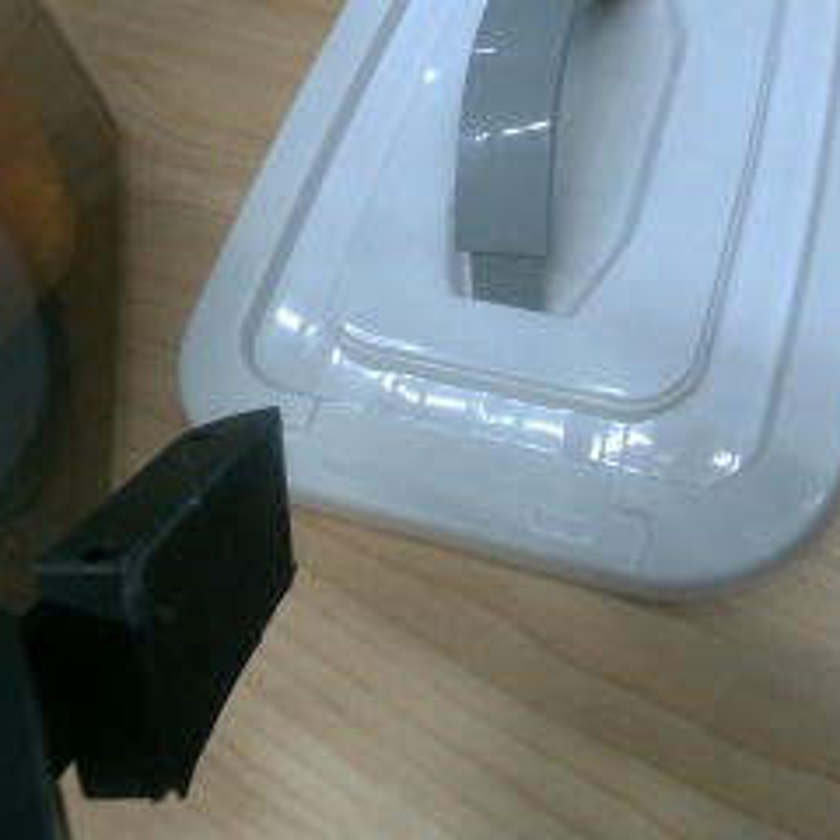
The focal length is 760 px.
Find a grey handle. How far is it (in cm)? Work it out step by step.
Location: (523, 162)
Edge pixels: (460, 146), (551, 155)
Span in the image = sqrt((551 - 460)^2 + (155 - 146)^2) = 91 px
Physical span: about 2.2 cm
Distance = focal length * physical span / span in the image = 760 * 2.2 / 91 = 18.4 cm
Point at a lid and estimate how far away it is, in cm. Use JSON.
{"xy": [586, 351], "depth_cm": 18.7}
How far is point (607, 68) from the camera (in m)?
0.22
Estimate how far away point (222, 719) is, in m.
0.17
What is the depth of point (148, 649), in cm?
6.7
